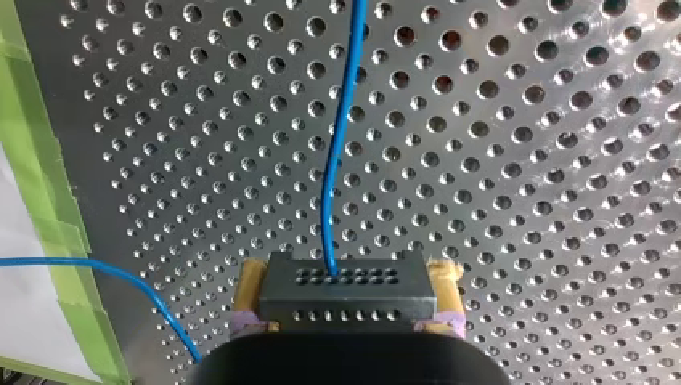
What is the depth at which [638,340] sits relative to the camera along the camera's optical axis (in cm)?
29.2

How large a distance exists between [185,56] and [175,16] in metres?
0.019

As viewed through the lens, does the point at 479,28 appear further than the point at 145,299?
No

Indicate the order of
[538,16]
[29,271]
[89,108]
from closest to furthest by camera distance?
1. [538,16]
2. [89,108]
3. [29,271]

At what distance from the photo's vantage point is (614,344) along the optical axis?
0.980ft

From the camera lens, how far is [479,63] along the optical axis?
21.5 cm

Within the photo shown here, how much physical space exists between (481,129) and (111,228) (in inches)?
9.89

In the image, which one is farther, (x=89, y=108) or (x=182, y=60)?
(x=89, y=108)

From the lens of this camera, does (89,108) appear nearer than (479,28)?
No

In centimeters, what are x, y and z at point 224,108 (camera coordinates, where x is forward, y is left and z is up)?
(25.6, 6.3, 5.2)

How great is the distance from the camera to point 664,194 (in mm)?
233

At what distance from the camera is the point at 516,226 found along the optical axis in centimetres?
26.2

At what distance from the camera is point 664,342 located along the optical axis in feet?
0.944

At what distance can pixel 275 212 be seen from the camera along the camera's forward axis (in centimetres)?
29.2

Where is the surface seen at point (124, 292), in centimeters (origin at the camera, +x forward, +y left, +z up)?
(37.4, 16.8, -6.7)

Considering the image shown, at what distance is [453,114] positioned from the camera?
0.757 ft

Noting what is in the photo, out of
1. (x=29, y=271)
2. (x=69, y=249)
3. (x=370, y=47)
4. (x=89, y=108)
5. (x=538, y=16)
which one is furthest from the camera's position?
(x=29, y=271)

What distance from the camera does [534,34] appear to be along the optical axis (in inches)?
7.98

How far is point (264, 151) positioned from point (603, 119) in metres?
0.169

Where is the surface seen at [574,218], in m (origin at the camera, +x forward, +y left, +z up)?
(0.251, -0.120, -0.007)

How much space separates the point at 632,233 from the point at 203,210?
243 mm

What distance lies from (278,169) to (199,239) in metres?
0.086
